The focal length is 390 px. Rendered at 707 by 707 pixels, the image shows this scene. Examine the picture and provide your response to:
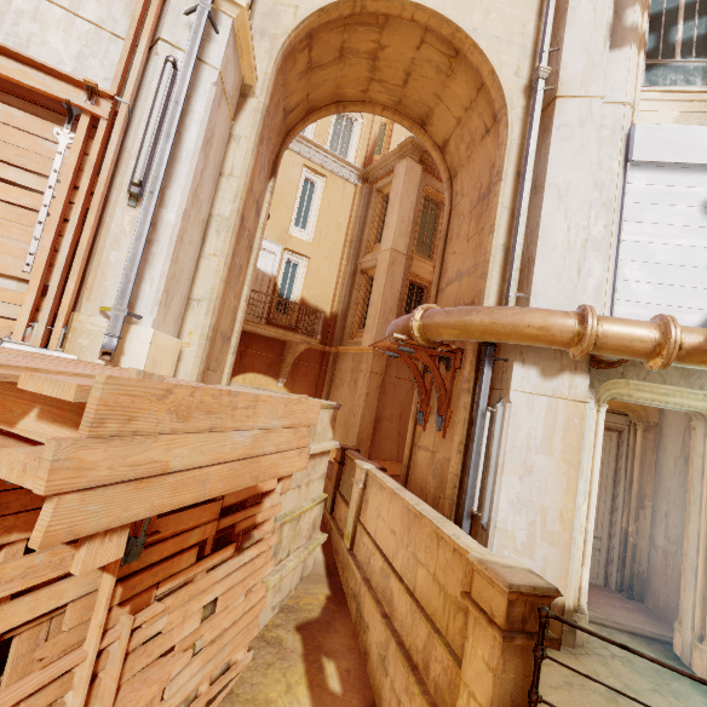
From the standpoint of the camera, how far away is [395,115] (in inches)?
351

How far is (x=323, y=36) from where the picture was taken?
6.78 m

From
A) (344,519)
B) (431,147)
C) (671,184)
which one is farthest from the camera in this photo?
(344,519)

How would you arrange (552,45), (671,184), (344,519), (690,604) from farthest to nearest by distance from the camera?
(344,519) → (552,45) → (671,184) → (690,604)

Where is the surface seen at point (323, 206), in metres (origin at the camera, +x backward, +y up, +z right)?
(-17.11, 6.58, -1.32)

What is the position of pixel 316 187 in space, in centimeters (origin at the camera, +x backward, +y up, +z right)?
(-1725, 751, -166)

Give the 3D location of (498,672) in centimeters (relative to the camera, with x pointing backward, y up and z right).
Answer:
(-365, -293, 133)

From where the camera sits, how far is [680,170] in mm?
5723

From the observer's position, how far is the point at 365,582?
23.7 ft

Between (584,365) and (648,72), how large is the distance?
5374 millimetres

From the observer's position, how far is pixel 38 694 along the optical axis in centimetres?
297

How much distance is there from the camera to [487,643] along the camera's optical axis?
151 inches

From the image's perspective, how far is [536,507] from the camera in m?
5.24

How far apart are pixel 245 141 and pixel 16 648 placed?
613cm

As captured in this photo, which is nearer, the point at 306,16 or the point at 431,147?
the point at 306,16

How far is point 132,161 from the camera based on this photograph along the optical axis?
4165 mm

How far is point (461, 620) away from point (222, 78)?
704cm

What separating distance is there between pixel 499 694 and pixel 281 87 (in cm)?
905

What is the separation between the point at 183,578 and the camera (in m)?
4.33

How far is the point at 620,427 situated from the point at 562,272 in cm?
393

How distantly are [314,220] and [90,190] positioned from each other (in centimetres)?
1362

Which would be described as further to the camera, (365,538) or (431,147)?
(431,147)
